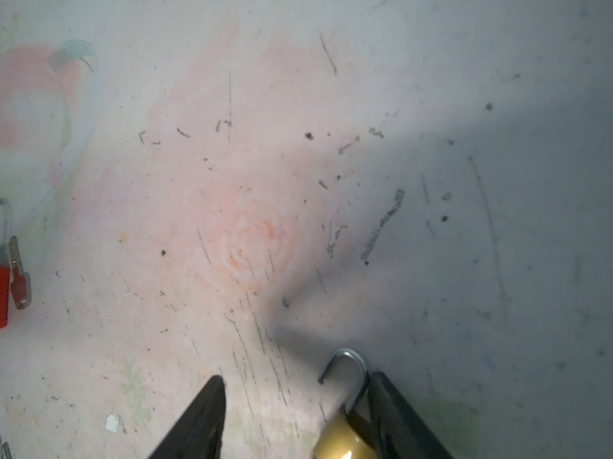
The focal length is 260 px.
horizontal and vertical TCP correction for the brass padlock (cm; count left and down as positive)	[-1.9, 1.9]
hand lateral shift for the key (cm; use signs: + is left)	20.4
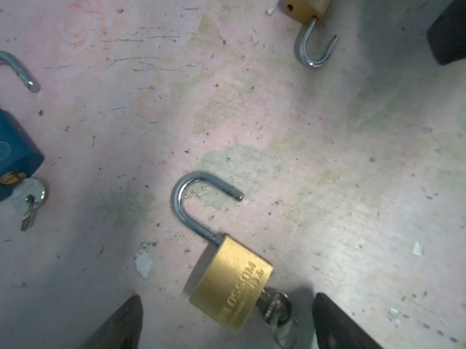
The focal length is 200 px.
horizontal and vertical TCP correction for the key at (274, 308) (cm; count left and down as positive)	[-2.5, 0.5]
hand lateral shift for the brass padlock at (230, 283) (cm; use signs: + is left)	-0.3
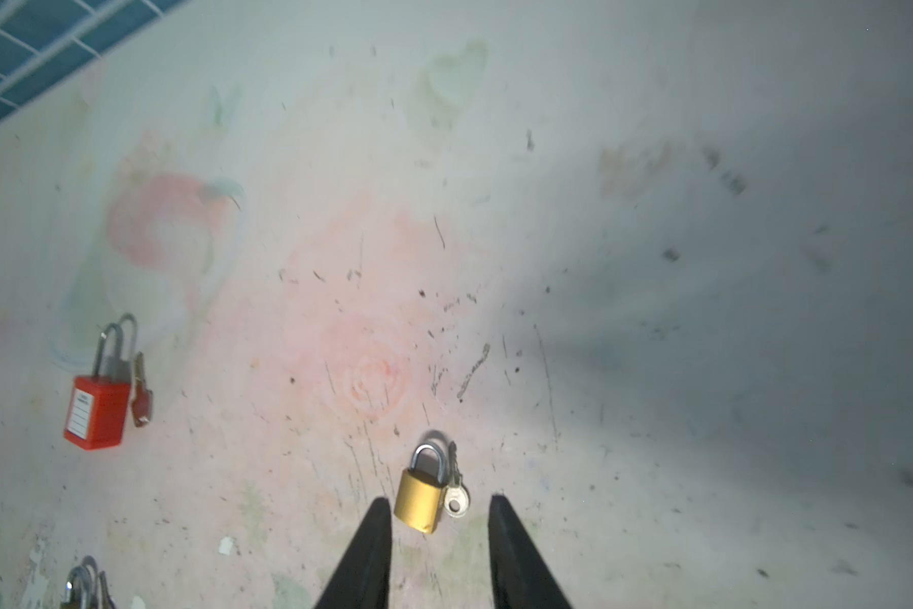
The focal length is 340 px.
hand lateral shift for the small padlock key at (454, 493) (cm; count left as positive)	-1.1
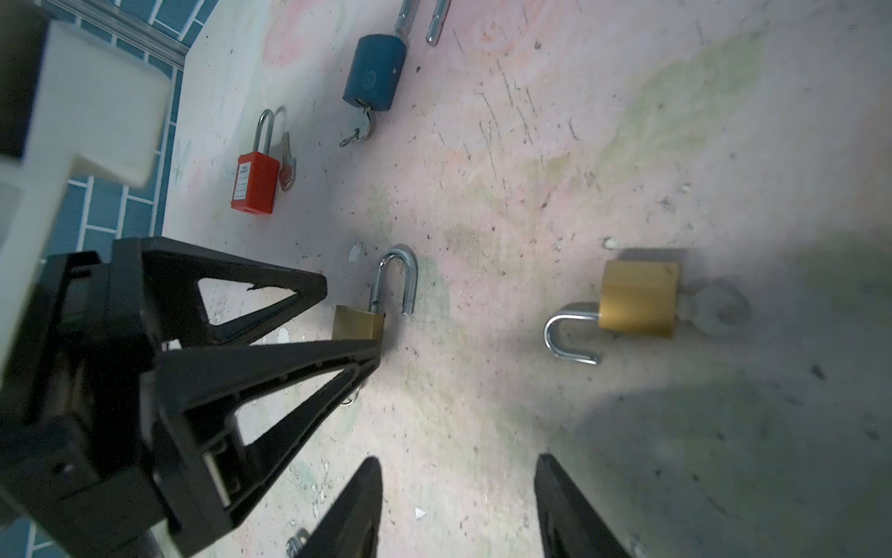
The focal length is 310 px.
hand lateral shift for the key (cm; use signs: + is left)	-7.4
